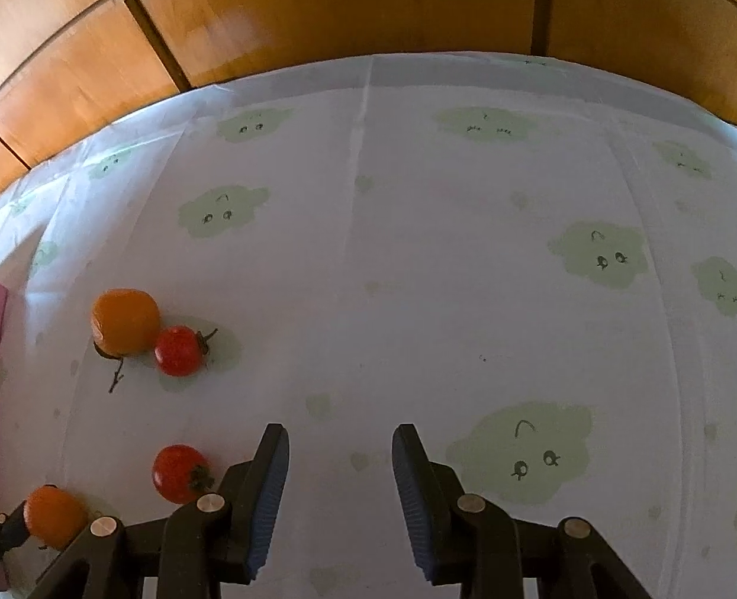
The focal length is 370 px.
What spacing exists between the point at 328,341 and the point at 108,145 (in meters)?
0.365

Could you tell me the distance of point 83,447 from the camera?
0.154 metres

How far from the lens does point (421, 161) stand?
21.4cm

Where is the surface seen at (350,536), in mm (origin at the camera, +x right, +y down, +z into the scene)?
(-6, 96, 126)

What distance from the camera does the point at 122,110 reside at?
1.136 feet

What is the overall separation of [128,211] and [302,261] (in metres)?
0.171

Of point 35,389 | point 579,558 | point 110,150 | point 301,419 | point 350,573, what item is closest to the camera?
point 579,558

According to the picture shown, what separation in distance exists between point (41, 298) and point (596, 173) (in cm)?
43.4

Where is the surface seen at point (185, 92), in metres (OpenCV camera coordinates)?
(-0.207, -0.253, 0.340)

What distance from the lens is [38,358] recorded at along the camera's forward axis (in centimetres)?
18.9

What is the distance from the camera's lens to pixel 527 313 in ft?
0.534

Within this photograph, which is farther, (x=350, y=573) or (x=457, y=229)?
(x=457, y=229)

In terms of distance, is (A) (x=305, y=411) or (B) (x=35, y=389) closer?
(A) (x=305, y=411)

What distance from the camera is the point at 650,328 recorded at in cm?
14.9

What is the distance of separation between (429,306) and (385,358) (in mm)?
33

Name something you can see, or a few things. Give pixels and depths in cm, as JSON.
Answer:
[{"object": "larger tomato", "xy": [179, 473], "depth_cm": 12.7}]

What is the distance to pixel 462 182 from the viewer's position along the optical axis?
0.667ft

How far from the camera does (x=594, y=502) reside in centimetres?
11.7
